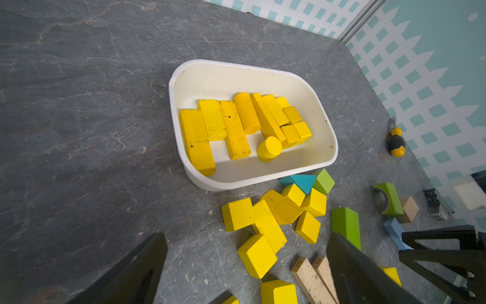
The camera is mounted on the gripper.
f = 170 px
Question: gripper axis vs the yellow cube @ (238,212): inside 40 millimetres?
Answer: No.

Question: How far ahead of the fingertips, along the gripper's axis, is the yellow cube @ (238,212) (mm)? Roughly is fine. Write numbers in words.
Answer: Eighty-four millimetres.

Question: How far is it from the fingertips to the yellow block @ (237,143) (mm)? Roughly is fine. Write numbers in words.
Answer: One hundred sixty-five millimetres.

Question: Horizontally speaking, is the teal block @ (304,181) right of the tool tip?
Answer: Yes.

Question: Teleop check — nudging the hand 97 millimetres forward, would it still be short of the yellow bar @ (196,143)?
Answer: Yes.

